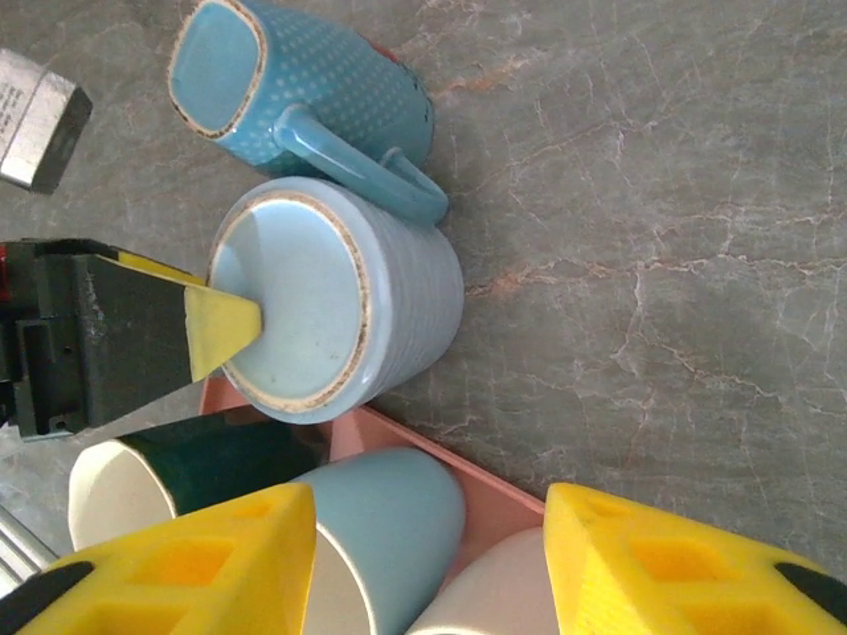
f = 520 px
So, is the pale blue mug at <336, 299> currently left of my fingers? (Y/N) Y.
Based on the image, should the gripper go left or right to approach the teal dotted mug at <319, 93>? left
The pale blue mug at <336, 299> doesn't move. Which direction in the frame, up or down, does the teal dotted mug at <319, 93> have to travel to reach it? down
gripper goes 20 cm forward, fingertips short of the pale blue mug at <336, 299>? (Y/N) N.
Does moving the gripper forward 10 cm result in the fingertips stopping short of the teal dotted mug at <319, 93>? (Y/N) Y.
